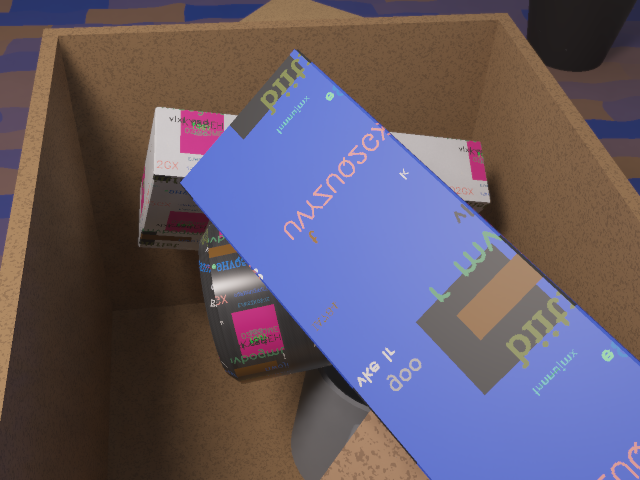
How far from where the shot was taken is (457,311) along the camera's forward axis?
0.243 m

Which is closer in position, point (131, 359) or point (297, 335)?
point (297, 335)

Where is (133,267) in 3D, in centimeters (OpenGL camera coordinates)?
(-12.7, -1.9, -53.0)

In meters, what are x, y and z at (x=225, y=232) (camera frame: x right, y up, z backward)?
(-0.035, 0.003, -0.287)

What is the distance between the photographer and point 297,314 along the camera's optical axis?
0.267m

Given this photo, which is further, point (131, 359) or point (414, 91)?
point (131, 359)

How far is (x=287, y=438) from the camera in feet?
1.595

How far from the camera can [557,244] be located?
15.56 inches

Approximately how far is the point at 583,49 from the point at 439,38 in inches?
17.01

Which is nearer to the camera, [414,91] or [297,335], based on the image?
[297,335]

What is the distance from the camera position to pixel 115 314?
1.815 ft

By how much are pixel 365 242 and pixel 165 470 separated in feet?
0.884

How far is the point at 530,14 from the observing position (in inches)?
32.92

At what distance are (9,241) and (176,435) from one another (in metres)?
0.227

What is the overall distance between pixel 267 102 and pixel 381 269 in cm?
8.0

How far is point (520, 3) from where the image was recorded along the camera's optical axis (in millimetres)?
955

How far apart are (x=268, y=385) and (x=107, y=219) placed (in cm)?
15.1

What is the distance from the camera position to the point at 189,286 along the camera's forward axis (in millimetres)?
552

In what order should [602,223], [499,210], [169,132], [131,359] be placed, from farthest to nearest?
[131,359]
[499,210]
[169,132]
[602,223]

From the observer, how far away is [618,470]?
8.43 inches

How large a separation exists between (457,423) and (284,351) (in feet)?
0.447

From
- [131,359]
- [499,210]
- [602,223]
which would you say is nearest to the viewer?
[602,223]

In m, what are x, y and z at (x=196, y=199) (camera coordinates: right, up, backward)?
(-0.047, 0.015, -0.296)
